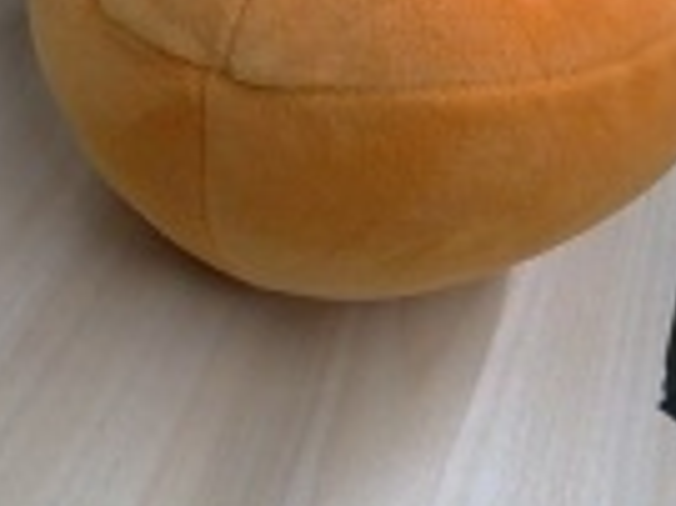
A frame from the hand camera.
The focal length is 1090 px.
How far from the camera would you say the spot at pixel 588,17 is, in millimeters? 155
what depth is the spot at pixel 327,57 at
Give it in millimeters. 146
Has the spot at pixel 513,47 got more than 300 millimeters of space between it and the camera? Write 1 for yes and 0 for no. 0
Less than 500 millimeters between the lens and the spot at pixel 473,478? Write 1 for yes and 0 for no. 1
